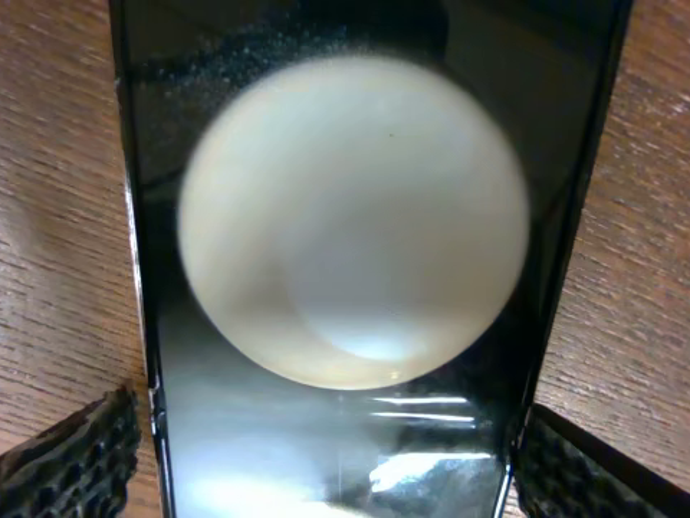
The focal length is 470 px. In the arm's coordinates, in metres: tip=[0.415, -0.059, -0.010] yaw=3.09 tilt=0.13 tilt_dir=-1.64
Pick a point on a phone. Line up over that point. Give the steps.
Phone: at (276, 446)
Spot straight below the gripper: (328, 425)
Gap right in the picture ≈ -0.011 m
Gap up in the picture ≈ -0.004 m
Picture right, in the arm's axes = (cos(yaw), sin(yaw)) = (cos(3.09), sin(3.09)) = (-0.999, 0.052)
Picture up, in the arm's axes = (-sin(yaw), cos(yaw)) = (-0.052, -0.999)
Move = gap right * picture right + gap up * picture up = -0.011 * (-0.999, 0.052) + (-0.004) * (-0.052, -0.999) = (0.011, 0.003) m
Target = tip + move = (0.415, -0.059) + (0.011, 0.003) = (0.426, -0.056) m
Distance to move = sqrt(0.011^2 + 0.003^2) = 0.011 m
Already lined up (within 0.02 m)? 0.011 < 0.02, so yes
